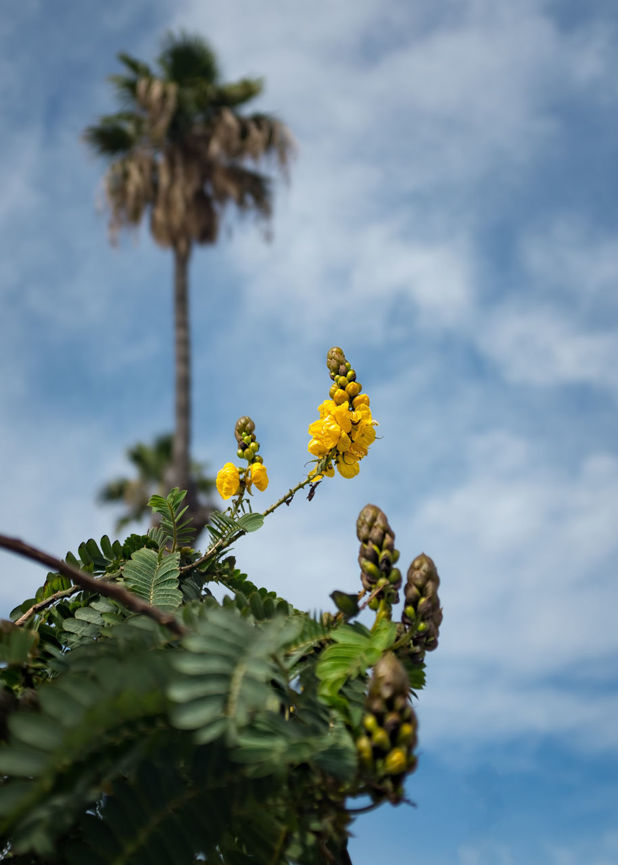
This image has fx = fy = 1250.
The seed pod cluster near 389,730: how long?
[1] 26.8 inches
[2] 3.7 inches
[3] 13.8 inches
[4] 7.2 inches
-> [2]
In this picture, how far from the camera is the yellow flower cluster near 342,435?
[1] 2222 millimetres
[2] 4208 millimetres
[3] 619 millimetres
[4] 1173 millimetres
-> [4]
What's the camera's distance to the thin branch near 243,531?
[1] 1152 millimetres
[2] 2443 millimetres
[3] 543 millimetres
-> [1]
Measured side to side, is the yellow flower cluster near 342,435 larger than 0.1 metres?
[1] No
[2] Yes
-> [1]
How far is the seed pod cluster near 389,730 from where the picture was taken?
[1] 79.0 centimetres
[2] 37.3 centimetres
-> [1]
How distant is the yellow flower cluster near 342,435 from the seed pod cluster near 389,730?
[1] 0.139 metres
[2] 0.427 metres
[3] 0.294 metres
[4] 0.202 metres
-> [2]
